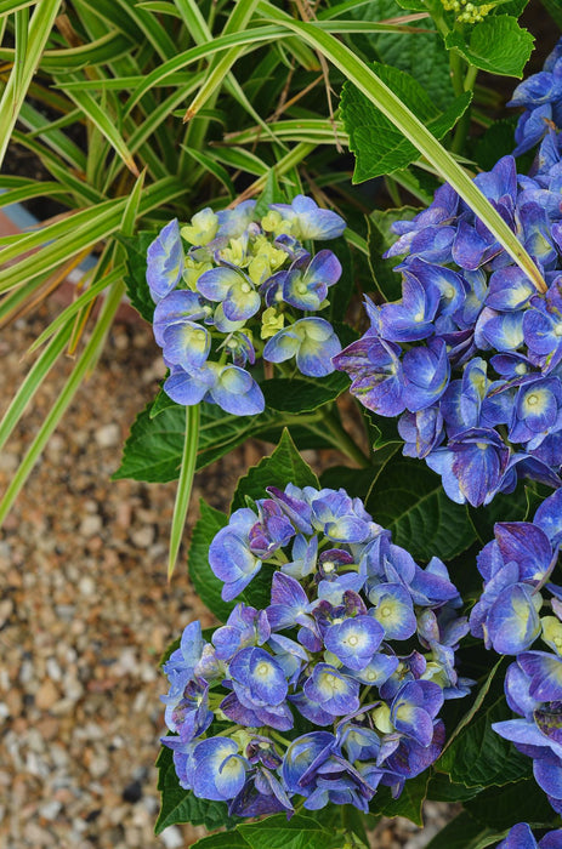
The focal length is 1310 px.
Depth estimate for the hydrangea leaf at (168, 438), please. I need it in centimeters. Approximately 65.9 centimeters.
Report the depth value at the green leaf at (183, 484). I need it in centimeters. 63.3 centimeters.
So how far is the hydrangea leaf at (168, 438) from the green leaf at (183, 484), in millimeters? Looks like 36 millimeters.
